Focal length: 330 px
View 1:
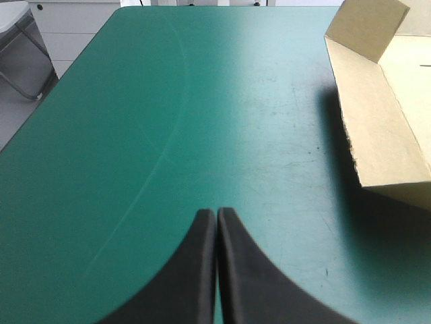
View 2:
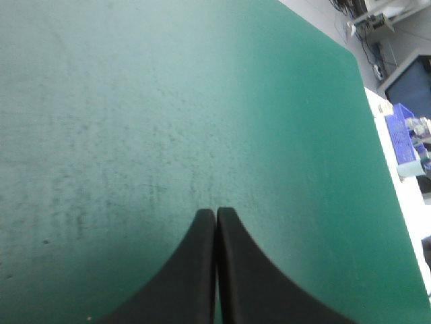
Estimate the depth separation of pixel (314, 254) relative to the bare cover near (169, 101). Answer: 0.100 m
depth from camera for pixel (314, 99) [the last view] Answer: 0.667 m
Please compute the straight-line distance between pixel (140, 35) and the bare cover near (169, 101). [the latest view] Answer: 0.081 m
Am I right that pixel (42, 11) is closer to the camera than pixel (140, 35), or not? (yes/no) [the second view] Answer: yes
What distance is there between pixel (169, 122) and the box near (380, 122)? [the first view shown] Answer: 0.241 m
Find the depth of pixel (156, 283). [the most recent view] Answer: 0.074 m
